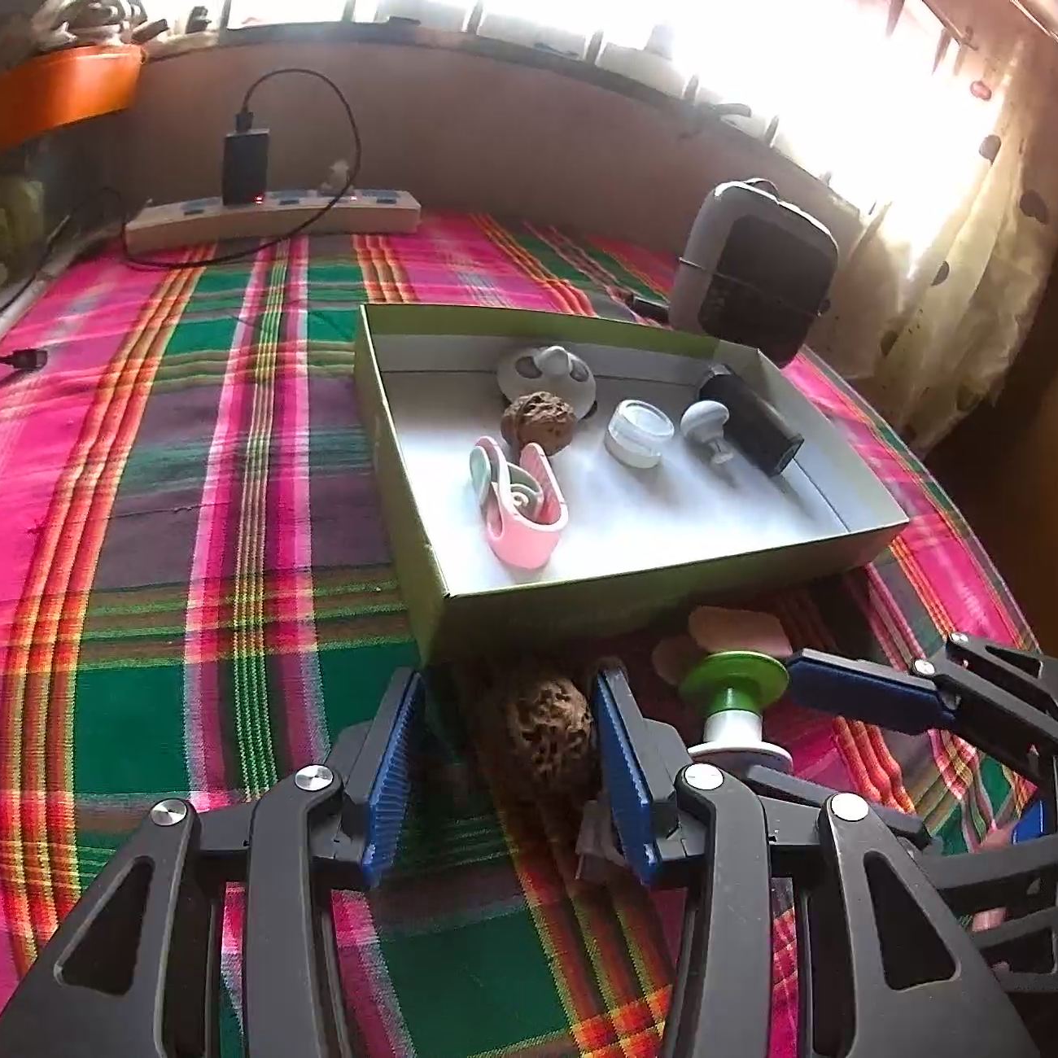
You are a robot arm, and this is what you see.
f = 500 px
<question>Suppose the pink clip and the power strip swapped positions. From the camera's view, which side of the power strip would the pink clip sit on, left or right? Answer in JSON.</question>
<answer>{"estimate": "left"}</answer>
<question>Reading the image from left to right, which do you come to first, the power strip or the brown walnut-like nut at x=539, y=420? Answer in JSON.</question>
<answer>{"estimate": "the power strip"}</answer>
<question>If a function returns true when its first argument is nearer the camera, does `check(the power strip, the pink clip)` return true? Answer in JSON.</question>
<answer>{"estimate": "no"}</answer>
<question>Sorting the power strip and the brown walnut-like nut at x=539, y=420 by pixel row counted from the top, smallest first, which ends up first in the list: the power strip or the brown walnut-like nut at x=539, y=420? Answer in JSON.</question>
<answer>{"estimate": "the power strip"}</answer>
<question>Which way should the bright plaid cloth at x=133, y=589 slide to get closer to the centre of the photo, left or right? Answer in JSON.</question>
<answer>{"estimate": "right"}</answer>
